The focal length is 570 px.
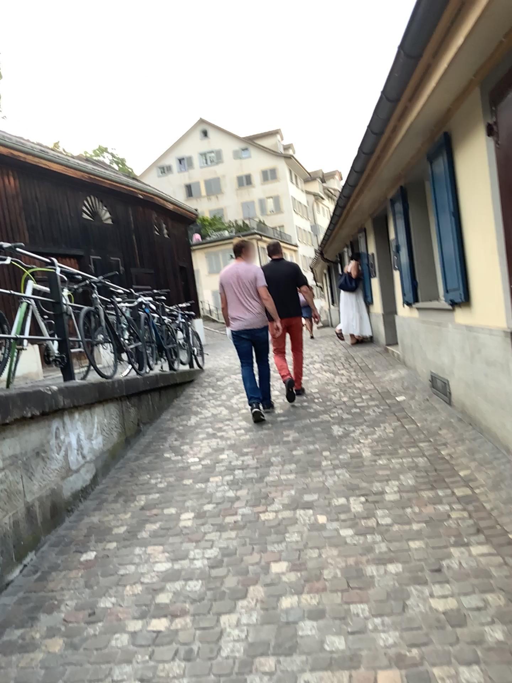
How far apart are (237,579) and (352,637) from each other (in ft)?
2.38

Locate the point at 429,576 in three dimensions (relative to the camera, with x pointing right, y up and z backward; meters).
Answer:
(0.79, -1.08, -2.60)

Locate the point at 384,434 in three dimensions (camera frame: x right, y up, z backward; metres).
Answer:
(1.06, -0.80, -4.75)

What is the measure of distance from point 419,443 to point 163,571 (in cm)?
229

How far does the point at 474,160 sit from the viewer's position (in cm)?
366

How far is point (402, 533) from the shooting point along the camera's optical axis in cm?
303

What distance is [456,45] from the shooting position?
2988 mm

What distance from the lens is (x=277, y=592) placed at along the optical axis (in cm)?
264

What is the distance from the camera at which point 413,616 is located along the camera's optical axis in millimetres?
2336

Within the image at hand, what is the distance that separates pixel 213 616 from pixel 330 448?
227 centimetres

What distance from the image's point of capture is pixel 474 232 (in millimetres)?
3855

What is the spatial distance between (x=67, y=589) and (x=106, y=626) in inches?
18.9

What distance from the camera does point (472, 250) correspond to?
3.96m

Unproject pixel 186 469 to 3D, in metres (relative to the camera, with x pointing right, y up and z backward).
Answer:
(-0.56, -1.04, -4.57)

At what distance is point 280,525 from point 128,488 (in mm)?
1463

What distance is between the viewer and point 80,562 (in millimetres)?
3193

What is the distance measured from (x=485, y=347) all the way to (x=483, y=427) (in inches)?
27.5

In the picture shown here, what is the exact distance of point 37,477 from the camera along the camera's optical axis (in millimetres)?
3547
